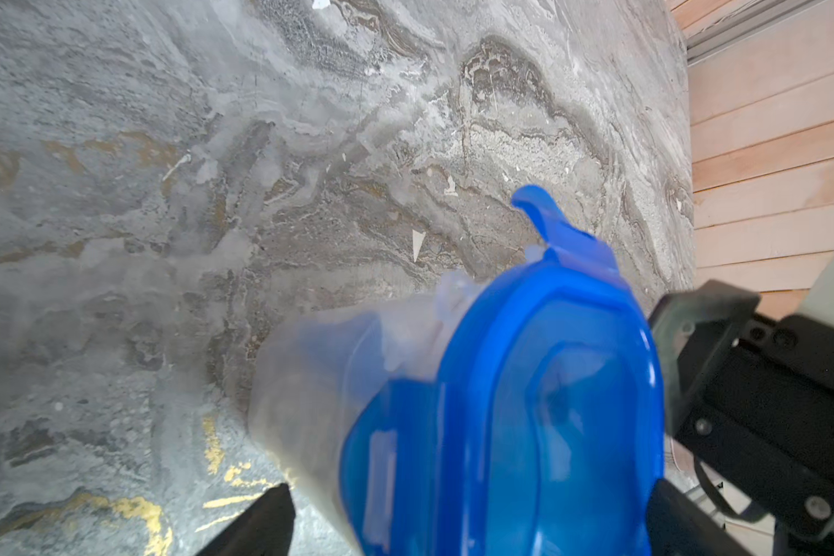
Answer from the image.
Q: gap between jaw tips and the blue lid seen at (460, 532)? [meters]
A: 0.029
